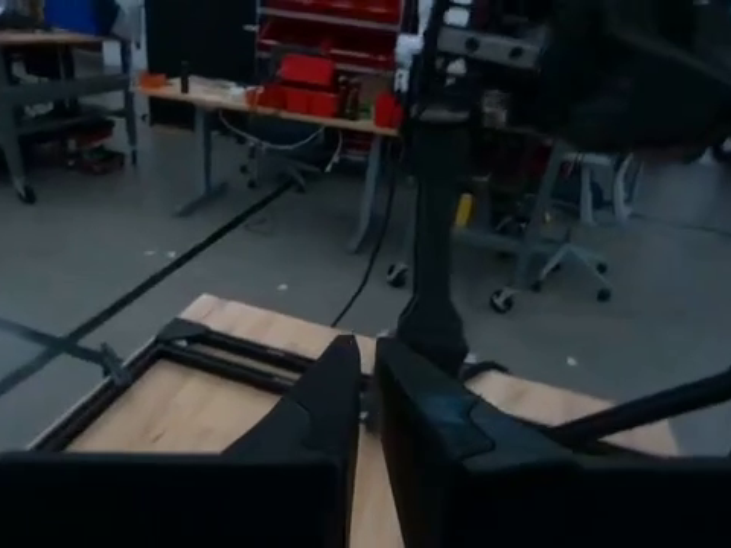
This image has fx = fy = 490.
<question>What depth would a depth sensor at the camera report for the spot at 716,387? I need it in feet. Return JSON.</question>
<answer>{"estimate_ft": 1.7}</answer>
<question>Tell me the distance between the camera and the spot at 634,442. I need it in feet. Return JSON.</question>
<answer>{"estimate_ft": 2.2}</answer>
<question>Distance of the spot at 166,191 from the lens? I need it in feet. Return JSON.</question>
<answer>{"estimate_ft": 12.0}</answer>
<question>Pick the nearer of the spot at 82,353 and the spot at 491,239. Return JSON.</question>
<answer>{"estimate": "spot at 82,353"}</answer>
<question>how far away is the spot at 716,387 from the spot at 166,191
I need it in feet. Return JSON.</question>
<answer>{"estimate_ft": 12.2}</answer>
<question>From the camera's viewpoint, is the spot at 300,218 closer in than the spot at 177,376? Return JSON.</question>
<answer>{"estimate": false}</answer>
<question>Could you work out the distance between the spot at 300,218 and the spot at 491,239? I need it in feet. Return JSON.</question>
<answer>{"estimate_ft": 4.4}</answer>
